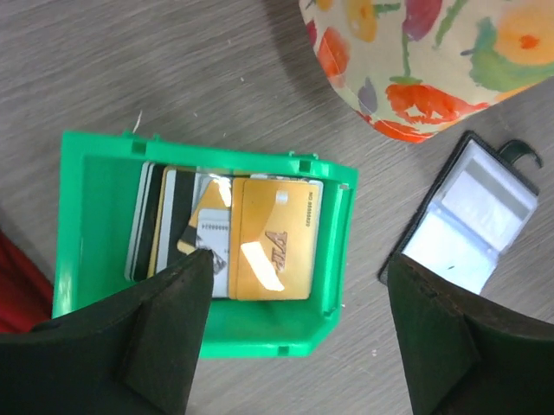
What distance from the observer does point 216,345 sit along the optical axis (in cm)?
21.8

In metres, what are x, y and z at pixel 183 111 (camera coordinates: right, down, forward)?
(-0.066, -0.068, 0.272)

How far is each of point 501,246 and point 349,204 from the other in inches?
7.00

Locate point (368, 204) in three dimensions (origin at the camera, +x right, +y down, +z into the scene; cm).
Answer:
(7.7, -0.3, 31.2)

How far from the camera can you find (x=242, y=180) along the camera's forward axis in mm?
257

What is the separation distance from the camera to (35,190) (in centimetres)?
25.9

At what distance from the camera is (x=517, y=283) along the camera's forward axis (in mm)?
358

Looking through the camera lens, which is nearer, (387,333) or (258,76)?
(258,76)

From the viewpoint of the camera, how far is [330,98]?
0.962 ft

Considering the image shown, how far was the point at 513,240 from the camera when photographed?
0.34 m

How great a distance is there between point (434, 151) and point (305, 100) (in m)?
0.12

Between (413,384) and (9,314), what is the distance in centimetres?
24.3

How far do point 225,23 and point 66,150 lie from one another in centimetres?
14.8

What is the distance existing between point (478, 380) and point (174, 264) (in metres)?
0.09

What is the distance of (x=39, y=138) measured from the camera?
255 mm

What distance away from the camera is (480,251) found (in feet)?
1.09

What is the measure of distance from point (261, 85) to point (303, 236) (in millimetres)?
117

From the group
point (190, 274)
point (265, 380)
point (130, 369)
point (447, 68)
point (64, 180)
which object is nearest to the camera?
point (130, 369)

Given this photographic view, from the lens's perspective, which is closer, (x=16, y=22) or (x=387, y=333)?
(x=16, y=22)

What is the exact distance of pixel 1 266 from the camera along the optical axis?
24.4cm

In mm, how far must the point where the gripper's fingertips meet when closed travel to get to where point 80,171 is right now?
118

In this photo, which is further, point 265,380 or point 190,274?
point 265,380

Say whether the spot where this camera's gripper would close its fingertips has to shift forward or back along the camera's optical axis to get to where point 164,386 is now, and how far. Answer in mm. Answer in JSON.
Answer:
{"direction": "back", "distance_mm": 55}

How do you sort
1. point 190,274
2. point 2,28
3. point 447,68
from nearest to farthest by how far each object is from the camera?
1. point 190,274
2. point 447,68
3. point 2,28

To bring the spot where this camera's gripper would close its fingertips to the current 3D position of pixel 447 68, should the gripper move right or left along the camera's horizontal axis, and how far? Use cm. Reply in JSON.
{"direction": "right", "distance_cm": 5.7}

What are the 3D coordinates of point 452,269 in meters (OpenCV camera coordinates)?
(0.158, 0.056, 0.325)

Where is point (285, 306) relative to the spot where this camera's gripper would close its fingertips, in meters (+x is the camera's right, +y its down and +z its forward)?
(-0.003, 0.055, 0.129)
